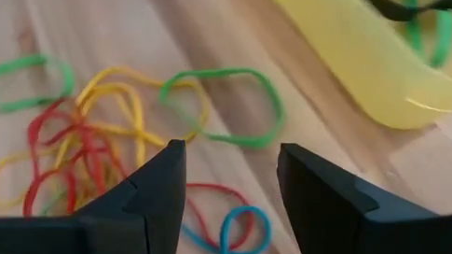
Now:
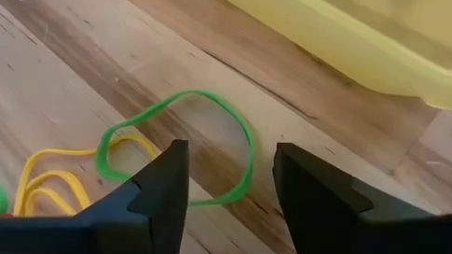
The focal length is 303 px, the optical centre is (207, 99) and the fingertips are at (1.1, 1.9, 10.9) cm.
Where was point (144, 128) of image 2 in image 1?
[205, 83]
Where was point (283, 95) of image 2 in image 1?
[311, 100]
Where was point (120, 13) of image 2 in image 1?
[218, 6]
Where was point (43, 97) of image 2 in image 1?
[134, 35]
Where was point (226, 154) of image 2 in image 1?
[256, 119]
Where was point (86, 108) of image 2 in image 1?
[166, 54]
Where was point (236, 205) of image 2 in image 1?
[251, 153]
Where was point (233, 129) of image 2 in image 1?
[268, 107]
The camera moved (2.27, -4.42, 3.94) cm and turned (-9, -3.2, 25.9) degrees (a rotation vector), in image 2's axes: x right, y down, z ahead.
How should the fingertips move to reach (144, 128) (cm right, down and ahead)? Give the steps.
In image 1: (205, 83)
Lens distortion: small
Without the rotation = (205, 83) rotated by (9, 3.2, -25.9) degrees = (204, 35)
Parallax in y = 35 - 128 = -93 px
Pixels from centre = 35 - 99 = -64 px
Depth = (focal length * move down - pixels from centre * move ahead) / parallax = (303 * (-4.42) - (-64) * 3.94) / (-93) = (-1339.26 - (-252.16)) / (-93) = -1087.1 / (-93) = 11.7 cm
Right of the camera = (x - centre x) * depth / focal length = (144 - 207) * 11.7 / 303 = -2.4 cm
Down from the camera = (y - centre y) * depth / focal length = (128 - 99) * 11.7 / 303 = 1.1 cm
From the fingertips = (right, down, depth) - fingertips = (-2.4, 1.1, 11.7) - (1.1, 1.9, 10.9) = (-3.5, -0.8, 0.8) cm
Between the fingers? maybe
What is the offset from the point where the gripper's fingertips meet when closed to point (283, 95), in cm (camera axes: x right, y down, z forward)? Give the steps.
In image 1: (311, 100)
Lens distortion: small
Without the rotation = (311, 100) rotated by (9, 3.2, -25.9) degrees = (311, 1)
Parallax in y = 1 - 95 = -94 px
Pixels from centre = 1 - 99 = -98 px
Depth = (focal length * move down - pixels from centre * move ahead) / parallax = (303 * (-4.42) - (-98) * 3.94) / (-94) = (-1339.26 - (-386.12)) / (-94) = -953.14 / (-94) = 10.1 cm
Right of the camera = (x - centre x) * depth / focal length = (283 - 207) * 10.1 / 303 = 2.5 cm
Down from the camera = (y - centre y) * depth / focal length = (95 - 99) * 10.1 / 303 = -0.1 cm
From the fingertips = (right, down, depth) - fingertips = (2.5, -0.1, 10.1) - (1.1, 1.9, 10.9) = (1.4, -2.0, -0.8) cm
Between the fingers? no
